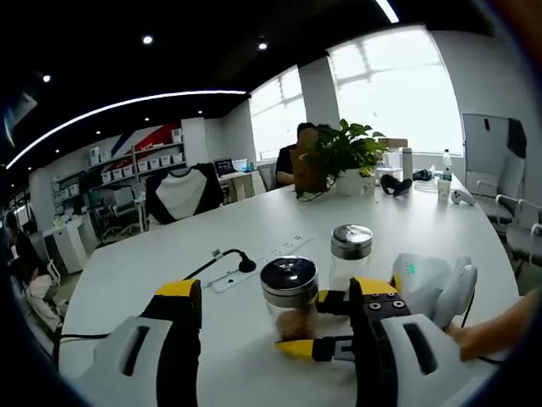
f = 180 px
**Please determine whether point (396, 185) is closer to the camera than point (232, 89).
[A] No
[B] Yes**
B

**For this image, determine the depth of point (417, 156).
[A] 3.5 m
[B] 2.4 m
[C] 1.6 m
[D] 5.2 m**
C

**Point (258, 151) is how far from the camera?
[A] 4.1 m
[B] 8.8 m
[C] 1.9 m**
A

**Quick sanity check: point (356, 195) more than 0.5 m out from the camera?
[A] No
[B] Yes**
B

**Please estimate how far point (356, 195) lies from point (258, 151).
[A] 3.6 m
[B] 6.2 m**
A

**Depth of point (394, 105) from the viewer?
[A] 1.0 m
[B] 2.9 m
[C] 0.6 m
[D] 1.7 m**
D

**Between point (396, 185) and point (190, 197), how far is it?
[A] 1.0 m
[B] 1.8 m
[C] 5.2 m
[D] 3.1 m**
A

